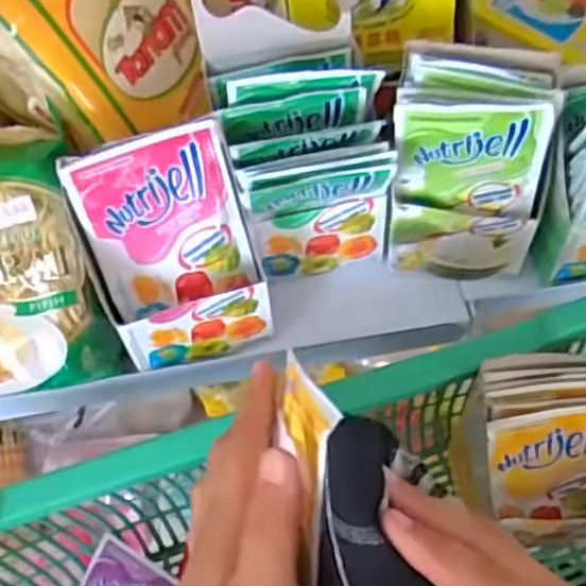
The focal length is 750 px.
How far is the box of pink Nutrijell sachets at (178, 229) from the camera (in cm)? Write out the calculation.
Opposite edges: (136, 137), (206, 360)
True size ≈ 12.3 cm
Size in the image = √((206 − 136)² + (360 − 137)²) = 234 px
Depth = focal length × true size ÷ size in the image = 750 × 12.3 ÷ 234 = 39.4 cm
